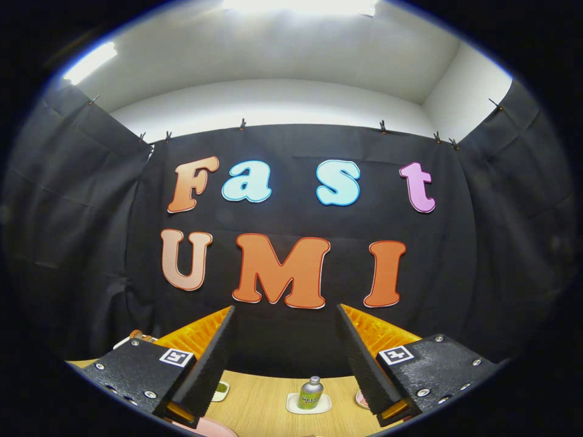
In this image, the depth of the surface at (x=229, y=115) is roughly 107.2 cm.
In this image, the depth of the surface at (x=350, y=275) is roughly 68.7 cm.
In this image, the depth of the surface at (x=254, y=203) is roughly 82.2 cm.
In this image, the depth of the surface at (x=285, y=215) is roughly 79.0 cm.
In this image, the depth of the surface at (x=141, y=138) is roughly 92.6 cm.
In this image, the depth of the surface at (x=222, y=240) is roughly 78.3 cm.
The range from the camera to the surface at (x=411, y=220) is 72.7 cm.
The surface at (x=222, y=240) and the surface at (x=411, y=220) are 79.5 cm apart.
